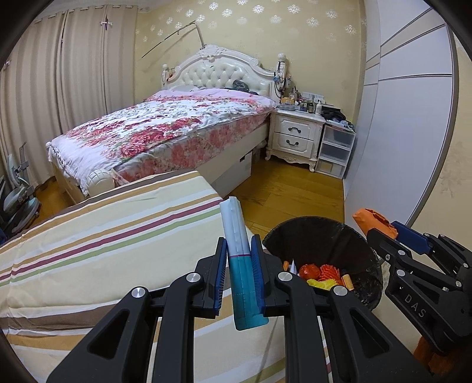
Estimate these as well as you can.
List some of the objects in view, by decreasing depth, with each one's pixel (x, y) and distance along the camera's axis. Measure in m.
1. white storage box: [334, 170], 1.654 m
2. white nightstand: [294, 136], 1.623 m
3. white storage box: [329, 153], 1.600 m
4. white storage box: [341, 138], 1.472 m
5. white storage box: [240, 171], 1.444 m
6. black trash bin: [319, 241], 0.403 m
7. yellow toy: [327, 285], 0.307 m

